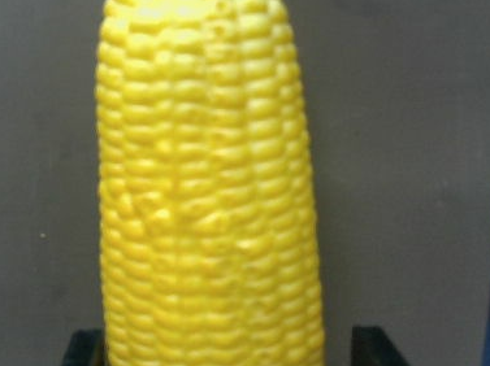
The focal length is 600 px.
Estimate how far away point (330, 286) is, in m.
0.161
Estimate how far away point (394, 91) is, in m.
0.143
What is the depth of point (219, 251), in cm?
11.3
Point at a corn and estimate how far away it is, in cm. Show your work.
Location: (213, 295)
Edges: (100, 149), (307, 135)
Span in pixels = √((307 − 100)² + (149 − 135)²) = 207 px
True span ≈ 4.0 cm
Distance = focal length × true span ÷ span in pixels = 600 × 4.0 ÷ 207 = 11.6 cm
